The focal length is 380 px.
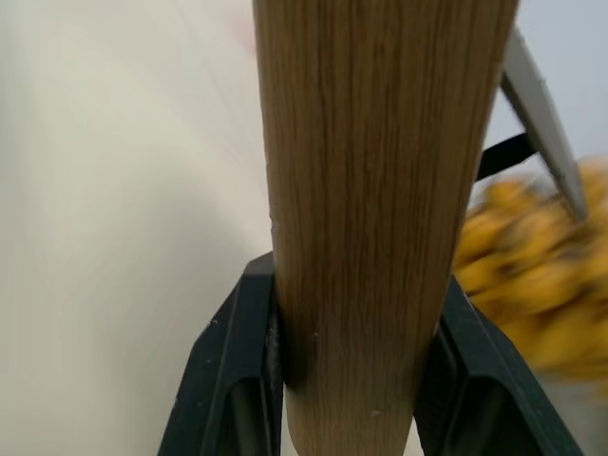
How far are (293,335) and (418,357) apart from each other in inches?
0.89

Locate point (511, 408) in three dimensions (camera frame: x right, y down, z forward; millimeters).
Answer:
(32, 27, 55)

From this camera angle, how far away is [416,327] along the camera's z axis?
0.204ft

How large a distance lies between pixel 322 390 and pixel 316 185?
4.1 cm

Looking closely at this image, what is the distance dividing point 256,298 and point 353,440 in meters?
0.039

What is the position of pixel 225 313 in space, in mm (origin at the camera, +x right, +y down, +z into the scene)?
(-13, 15, 68)

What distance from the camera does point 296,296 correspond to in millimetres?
63

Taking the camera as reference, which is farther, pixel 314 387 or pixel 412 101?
pixel 314 387

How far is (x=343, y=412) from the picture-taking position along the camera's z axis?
73 mm

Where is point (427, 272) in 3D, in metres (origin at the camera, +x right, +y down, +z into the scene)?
(0.020, 0.007, 0.058)

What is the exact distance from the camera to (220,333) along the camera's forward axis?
64 mm

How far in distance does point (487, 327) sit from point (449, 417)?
17mm

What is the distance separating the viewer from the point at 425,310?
6.1 centimetres

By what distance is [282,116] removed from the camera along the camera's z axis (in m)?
0.053

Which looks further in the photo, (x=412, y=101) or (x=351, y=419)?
(x=351, y=419)

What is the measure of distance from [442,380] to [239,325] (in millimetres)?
35

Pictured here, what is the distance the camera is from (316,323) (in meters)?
0.064

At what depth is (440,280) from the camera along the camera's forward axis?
0.059 meters

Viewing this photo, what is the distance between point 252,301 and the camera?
68mm

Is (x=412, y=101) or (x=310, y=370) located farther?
(x=310, y=370)
